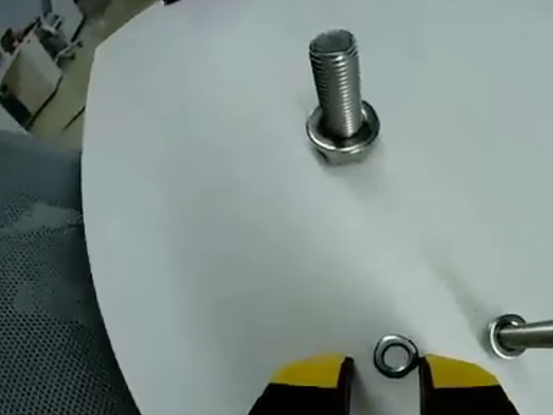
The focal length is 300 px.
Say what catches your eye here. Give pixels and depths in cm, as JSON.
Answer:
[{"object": "stud", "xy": [340, 95], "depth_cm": 12.4}, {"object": "smaller bolt", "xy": [536, 337], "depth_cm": 6.6}, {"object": "washer", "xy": [395, 355], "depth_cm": 11.4}]

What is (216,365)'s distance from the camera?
0.137 m

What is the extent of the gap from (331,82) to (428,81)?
0.307 feet

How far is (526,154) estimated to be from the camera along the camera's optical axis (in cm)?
12.8

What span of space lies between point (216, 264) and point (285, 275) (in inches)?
1.54

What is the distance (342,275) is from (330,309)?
16mm

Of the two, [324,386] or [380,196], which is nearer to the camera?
[324,386]

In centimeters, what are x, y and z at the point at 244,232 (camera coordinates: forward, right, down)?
(16.0, -1.7, 1.3)

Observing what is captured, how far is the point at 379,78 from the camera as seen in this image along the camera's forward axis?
0.584ft

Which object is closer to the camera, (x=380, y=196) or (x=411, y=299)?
(x=411, y=299)

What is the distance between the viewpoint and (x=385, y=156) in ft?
0.504

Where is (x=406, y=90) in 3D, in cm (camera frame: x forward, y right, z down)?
(16.9, 7.7, -7.6)

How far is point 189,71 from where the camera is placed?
242 millimetres

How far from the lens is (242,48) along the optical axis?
23.4 centimetres

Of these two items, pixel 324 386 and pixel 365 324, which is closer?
pixel 324 386

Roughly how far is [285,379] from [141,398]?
4.63 inches

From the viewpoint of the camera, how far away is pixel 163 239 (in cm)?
17.6

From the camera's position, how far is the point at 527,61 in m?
0.155
